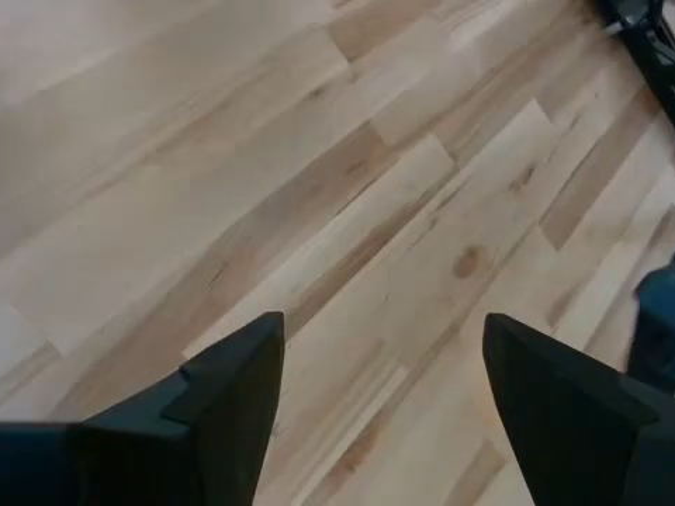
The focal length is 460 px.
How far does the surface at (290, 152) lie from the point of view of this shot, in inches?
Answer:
Somewhere near 13.6 in.
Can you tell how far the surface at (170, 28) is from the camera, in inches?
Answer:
12.7 in.
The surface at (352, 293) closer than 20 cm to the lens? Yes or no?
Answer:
No.
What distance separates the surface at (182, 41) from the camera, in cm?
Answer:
32.4 cm, roughly.
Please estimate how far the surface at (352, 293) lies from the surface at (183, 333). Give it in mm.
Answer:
approx 125 mm
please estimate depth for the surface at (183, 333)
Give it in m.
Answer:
Its depth is about 0.294 m.
